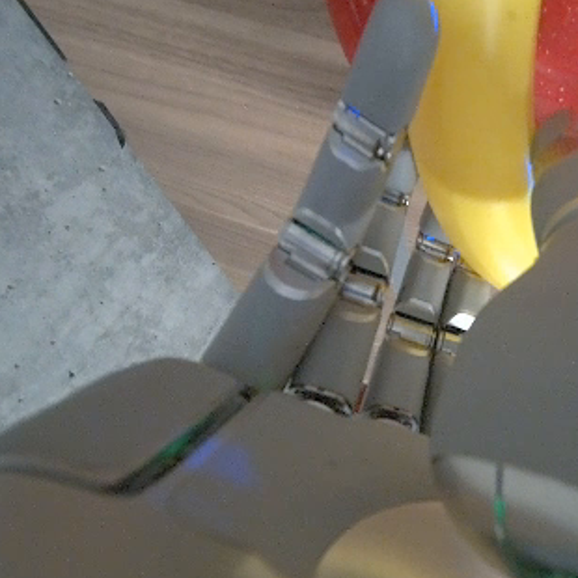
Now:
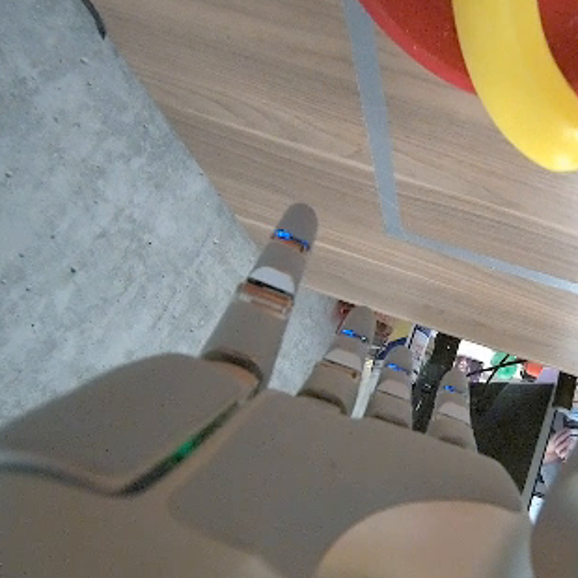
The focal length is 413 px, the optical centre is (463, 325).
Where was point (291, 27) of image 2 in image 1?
[310, 142]
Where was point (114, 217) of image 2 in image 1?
[120, 315]
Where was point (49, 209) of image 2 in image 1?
[51, 316]
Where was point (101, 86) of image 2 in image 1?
[117, 191]
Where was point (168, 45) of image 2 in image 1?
[186, 154]
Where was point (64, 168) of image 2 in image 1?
[71, 274]
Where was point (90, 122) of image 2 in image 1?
[102, 226]
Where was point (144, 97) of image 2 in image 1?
[160, 197]
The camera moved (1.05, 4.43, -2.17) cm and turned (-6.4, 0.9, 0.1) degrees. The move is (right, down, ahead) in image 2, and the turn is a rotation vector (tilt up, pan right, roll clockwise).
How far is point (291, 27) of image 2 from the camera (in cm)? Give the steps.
Match in image 1: (310, 142)
Lens distortion: small, but non-square pixels can throw off triangulation
Depth ≈ 27.0 cm
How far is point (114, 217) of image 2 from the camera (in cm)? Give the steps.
Match in image 1: (120, 315)
Lens distortion: small, but non-square pixels can throw off triangulation
Depth ≈ 38.3 cm
